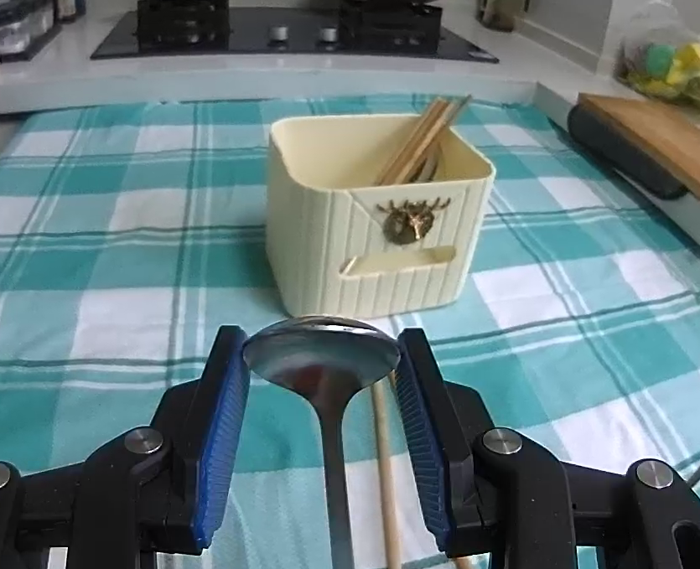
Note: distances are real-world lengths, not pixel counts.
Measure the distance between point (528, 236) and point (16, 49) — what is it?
862 millimetres

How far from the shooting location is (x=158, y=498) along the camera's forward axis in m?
0.072

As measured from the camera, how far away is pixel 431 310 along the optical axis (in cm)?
43.8

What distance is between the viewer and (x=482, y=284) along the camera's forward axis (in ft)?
1.548

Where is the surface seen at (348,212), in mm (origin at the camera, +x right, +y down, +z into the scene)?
(-1, -48, 345)

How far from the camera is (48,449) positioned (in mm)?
285

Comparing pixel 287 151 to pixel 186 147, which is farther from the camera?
pixel 186 147

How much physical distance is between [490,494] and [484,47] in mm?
1113

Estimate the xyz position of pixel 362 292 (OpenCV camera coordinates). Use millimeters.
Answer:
(10, 7, 399)

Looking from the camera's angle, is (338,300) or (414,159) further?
(414,159)

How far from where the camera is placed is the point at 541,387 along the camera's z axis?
379 millimetres

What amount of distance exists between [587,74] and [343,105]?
568 mm

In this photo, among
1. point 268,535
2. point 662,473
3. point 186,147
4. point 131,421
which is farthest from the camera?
point 186,147

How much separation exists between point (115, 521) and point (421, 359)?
0.068 m

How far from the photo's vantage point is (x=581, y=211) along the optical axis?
594 mm

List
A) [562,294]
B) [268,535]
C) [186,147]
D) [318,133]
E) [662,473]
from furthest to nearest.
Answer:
1. [186,147]
2. [562,294]
3. [318,133]
4. [268,535]
5. [662,473]

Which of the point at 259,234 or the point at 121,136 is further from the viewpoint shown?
the point at 121,136

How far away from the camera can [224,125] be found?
67.5 cm

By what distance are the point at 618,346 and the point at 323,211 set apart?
11.45 inches

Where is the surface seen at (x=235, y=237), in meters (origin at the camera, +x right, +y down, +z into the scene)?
(-0.109, -0.044, 0.488)

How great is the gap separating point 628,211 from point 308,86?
507 mm

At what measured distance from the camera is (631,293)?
0.477 m

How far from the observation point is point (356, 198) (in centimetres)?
33.9
